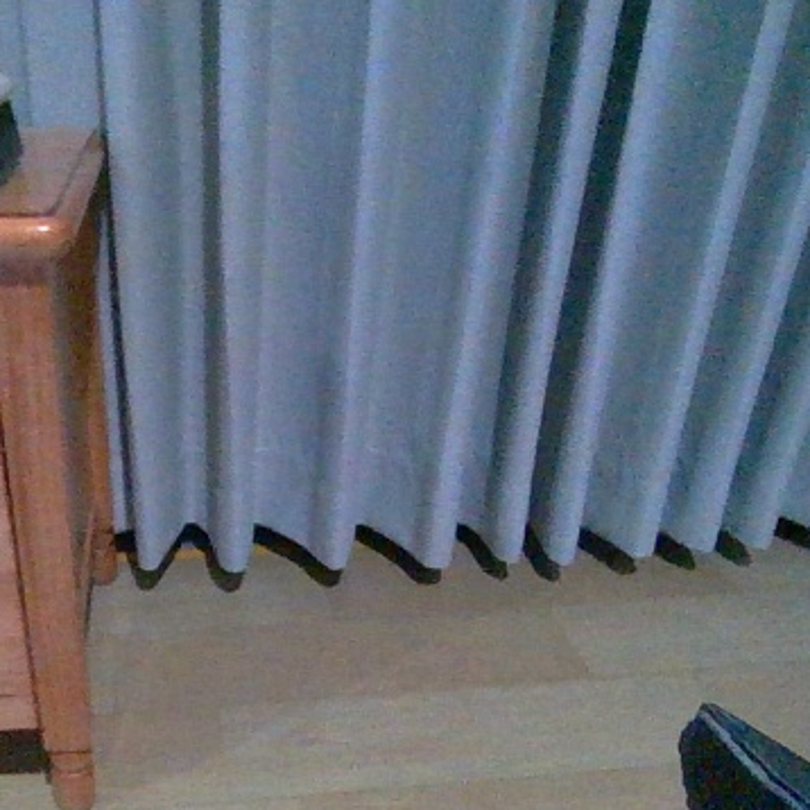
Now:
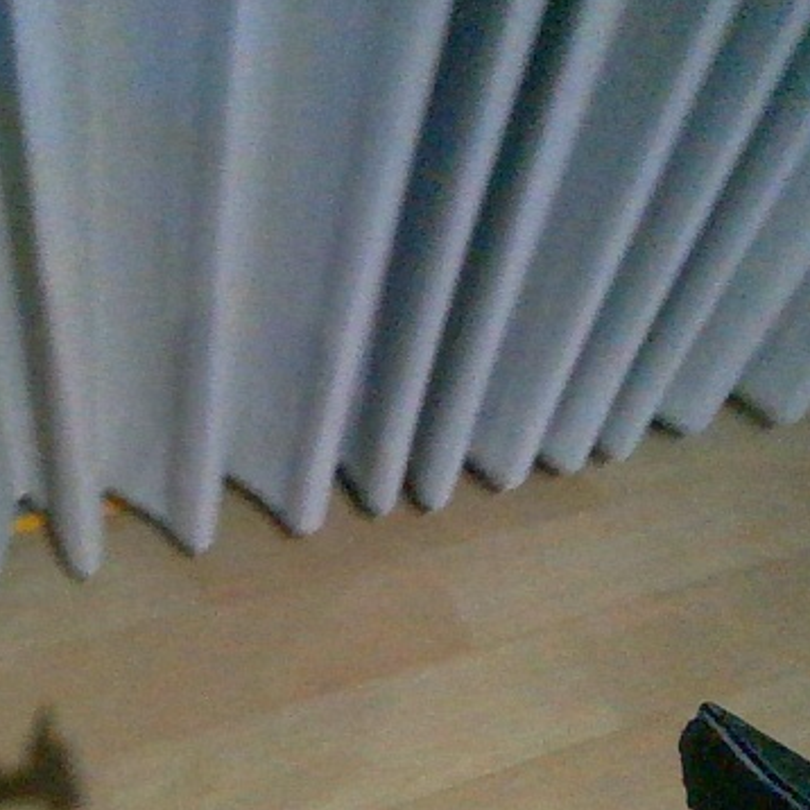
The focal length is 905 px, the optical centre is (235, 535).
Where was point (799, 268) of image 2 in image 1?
out of view
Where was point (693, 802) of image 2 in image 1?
on the gripper
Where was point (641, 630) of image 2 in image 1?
out of view
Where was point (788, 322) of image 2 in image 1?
out of view
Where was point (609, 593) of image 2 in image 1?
out of view
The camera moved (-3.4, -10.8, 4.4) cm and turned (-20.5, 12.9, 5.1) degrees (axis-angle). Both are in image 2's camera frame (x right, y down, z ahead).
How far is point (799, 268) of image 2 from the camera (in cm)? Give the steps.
Match in image 1: out of view, so can't triangulate
Estimated depth ≈ 94.5 cm
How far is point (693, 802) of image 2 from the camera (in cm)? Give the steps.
Match in image 1: it moves with the camera, so can't triangulate
Estimated depth ≈ 10.0 cm
